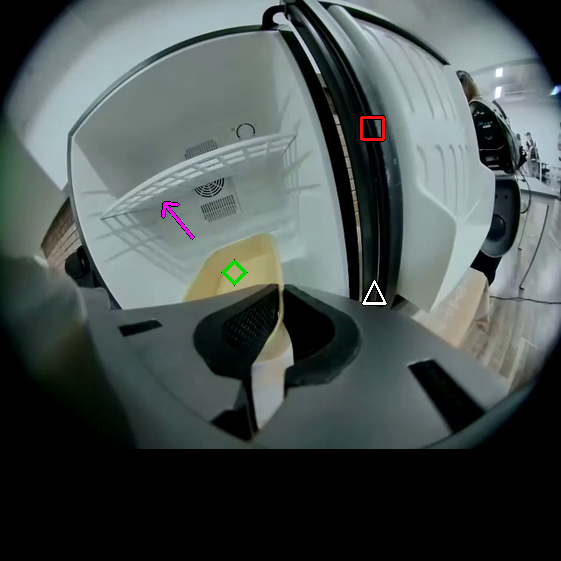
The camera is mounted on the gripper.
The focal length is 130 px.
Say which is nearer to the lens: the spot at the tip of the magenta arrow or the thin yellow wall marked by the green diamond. the thin yellow wall marked by the green diamond
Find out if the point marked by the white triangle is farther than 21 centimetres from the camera no
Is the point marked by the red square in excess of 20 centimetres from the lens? no
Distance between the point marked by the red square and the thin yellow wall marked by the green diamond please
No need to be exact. 24 centimetres
